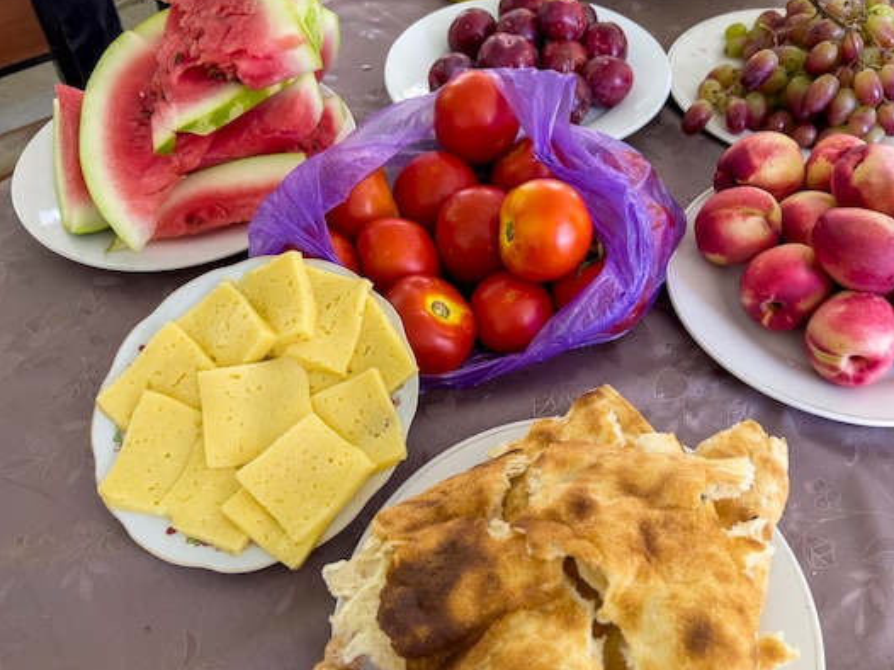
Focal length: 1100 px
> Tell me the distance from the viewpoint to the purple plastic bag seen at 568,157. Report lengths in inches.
29.9
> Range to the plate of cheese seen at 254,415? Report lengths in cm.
64.9
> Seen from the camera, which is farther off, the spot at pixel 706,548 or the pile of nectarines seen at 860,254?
pile of nectarines seen at 860,254
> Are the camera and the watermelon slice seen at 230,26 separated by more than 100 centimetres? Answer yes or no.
no
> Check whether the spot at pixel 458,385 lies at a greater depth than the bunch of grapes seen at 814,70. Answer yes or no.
no
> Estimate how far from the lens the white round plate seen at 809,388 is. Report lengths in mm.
696
